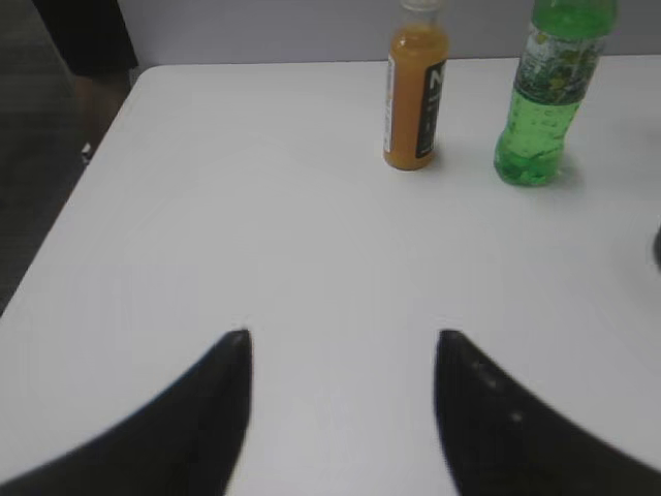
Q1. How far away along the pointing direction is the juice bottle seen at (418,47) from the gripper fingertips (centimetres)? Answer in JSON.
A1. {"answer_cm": 34.4}

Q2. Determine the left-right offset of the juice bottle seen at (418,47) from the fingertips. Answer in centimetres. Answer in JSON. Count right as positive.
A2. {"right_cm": 6.6}

